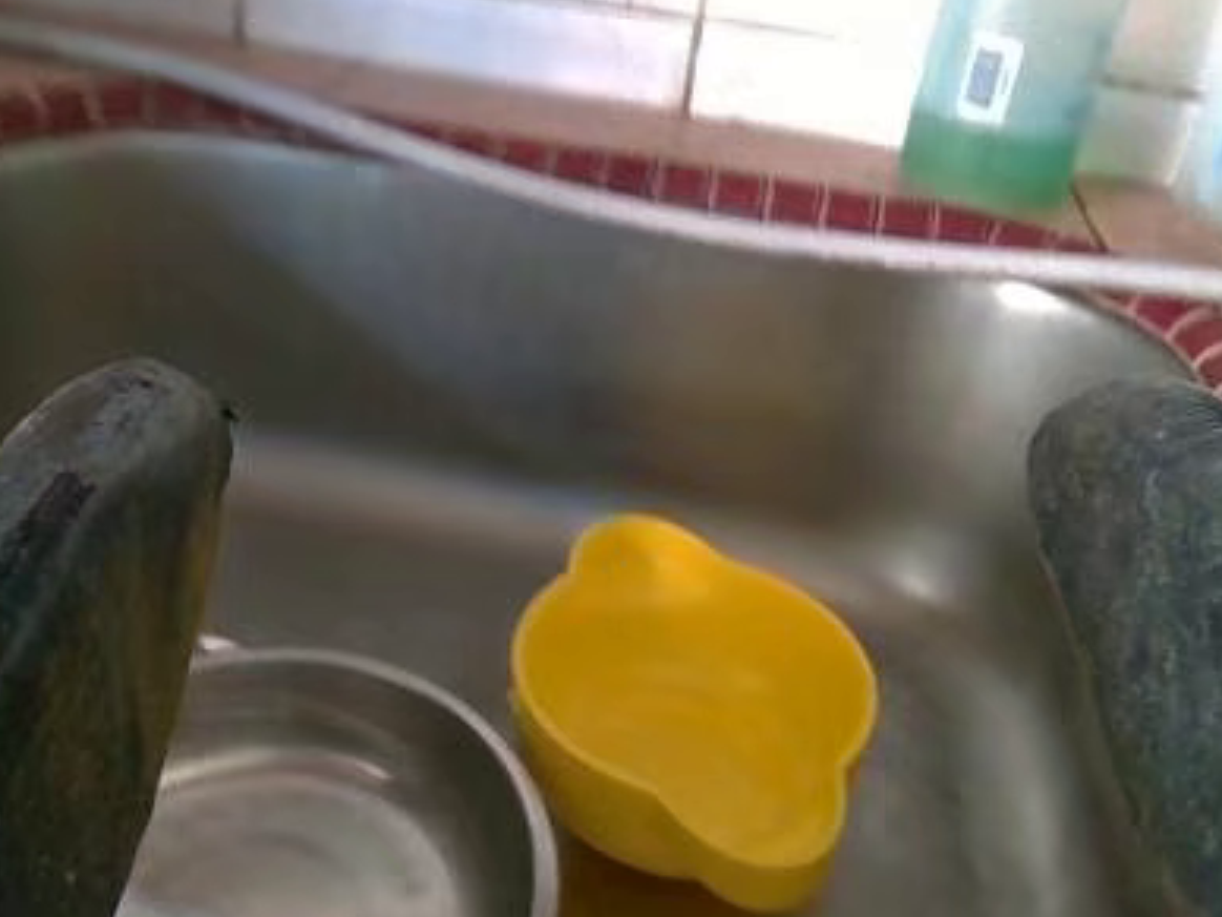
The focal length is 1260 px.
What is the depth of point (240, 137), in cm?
46.6
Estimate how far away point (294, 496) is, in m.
0.493
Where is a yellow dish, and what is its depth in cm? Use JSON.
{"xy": [691, 701], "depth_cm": 40.8}
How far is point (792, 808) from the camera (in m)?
0.356
